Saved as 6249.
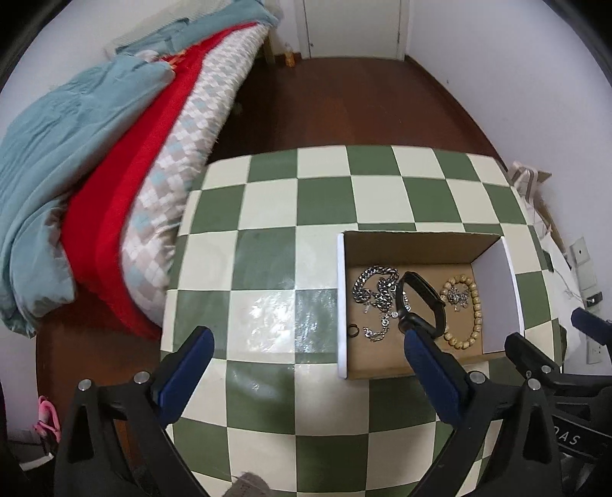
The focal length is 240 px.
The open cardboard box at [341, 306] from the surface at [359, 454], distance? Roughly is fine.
About 16 cm
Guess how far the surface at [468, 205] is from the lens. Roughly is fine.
About 27 cm
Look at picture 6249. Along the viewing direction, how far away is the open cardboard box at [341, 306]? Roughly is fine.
About 17 cm
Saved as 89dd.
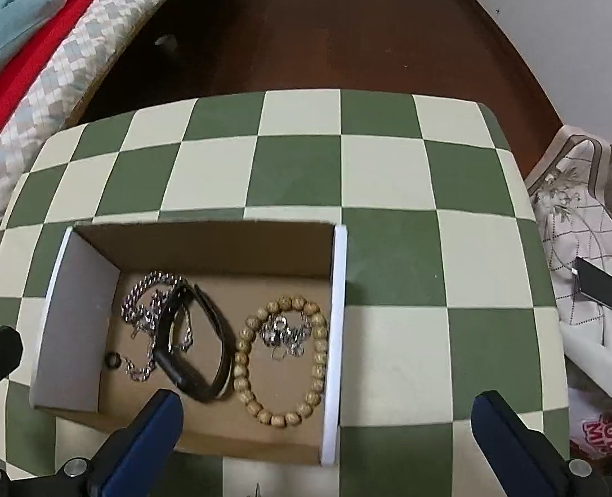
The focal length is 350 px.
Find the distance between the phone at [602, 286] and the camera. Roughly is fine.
About 45 cm
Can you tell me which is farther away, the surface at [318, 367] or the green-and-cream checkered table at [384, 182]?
The green-and-cream checkered table at [384, 182]
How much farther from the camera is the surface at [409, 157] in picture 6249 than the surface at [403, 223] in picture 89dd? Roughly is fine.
6 cm
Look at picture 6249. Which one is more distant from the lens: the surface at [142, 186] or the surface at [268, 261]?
The surface at [142, 186]
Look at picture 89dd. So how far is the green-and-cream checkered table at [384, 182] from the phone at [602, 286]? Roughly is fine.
About 50 cm
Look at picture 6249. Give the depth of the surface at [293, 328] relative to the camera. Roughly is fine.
About 23 cm
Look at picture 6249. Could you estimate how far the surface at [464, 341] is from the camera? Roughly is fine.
About 20 cm
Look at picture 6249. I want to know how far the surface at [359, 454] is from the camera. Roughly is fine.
About 17 cm
